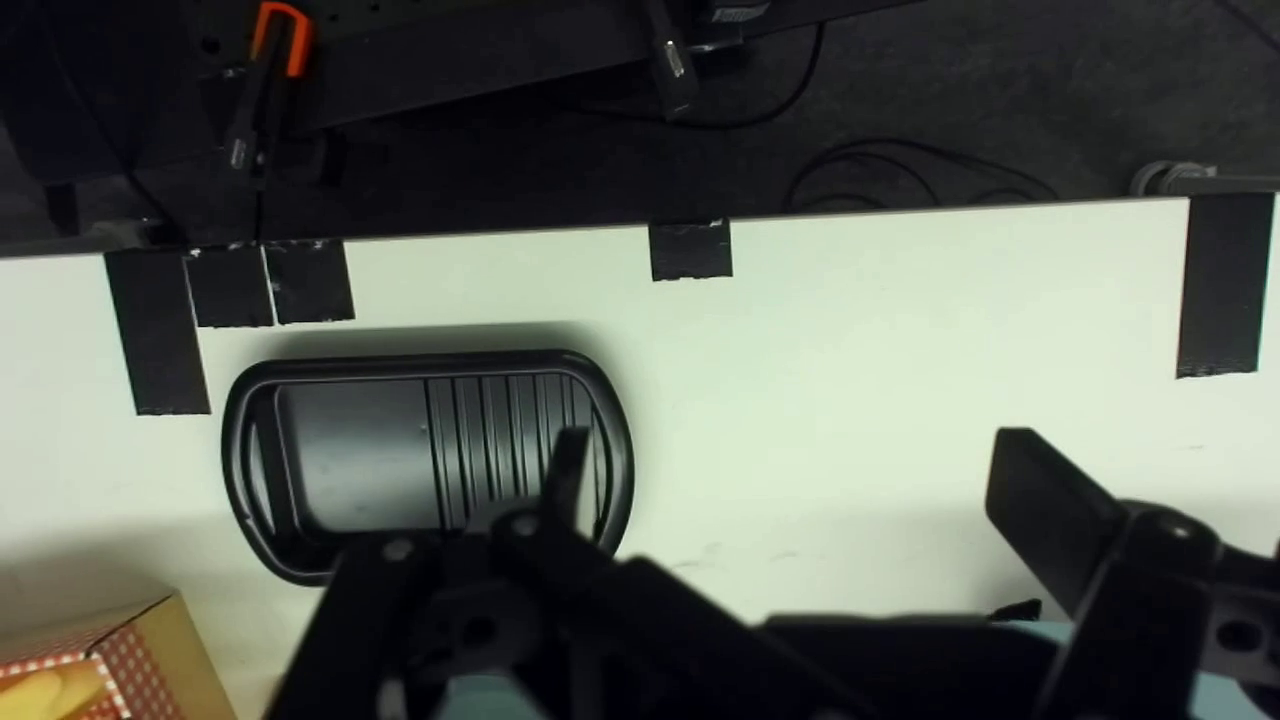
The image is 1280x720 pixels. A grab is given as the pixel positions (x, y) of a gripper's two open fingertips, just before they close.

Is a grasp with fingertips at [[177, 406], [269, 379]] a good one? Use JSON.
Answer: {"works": false, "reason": "finger_hits_object"}

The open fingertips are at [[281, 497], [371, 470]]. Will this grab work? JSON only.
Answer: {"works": false, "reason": "too_narrow"}

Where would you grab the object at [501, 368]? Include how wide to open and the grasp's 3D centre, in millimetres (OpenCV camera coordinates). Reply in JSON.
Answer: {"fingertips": [[425, 334], [431, 387]], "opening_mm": 35, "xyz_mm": [-138, -1, 471]}

